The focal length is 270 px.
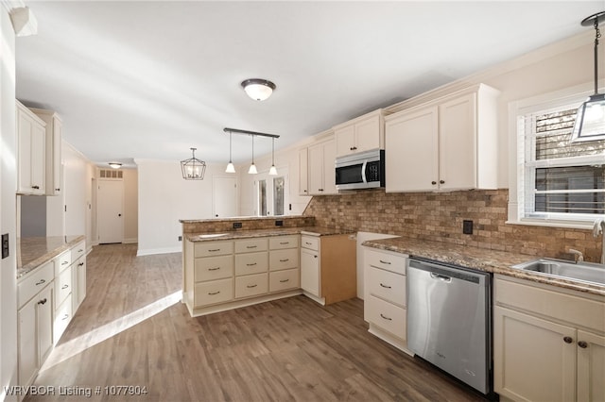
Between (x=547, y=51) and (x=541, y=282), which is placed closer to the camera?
(x=541, y=282)

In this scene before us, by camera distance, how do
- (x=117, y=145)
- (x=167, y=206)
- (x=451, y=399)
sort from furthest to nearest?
(x=167, y=206), (x=117, y=145), (x=451, y=399)

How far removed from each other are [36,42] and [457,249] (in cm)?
346

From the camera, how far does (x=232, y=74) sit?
231 cm

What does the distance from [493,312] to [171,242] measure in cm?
703

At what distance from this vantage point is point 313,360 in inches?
89.5

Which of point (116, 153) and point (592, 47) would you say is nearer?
point (592, 47)

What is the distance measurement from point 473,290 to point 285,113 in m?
2.67

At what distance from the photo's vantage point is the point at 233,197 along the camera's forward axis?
26.2 ft

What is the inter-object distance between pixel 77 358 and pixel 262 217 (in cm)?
245

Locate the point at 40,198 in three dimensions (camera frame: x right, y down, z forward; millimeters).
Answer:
(-3571, -32, 3723)

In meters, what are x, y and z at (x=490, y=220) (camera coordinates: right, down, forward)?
(1.58, 0.16, 2.30)

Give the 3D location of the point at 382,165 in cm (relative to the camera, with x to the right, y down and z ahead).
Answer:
(84, -37, 287)

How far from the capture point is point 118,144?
5.05 metres

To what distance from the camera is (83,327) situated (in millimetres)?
2846

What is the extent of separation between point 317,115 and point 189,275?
8.39ft

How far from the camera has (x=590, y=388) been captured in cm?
138

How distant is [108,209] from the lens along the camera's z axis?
8.12 m

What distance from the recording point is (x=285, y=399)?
1.83 metres

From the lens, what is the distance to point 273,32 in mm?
1750

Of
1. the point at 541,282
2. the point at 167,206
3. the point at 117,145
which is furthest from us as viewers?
the point at 167,206

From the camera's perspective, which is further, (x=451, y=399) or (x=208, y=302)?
(x=208, y=302)

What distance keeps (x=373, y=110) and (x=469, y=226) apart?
5.37 ft
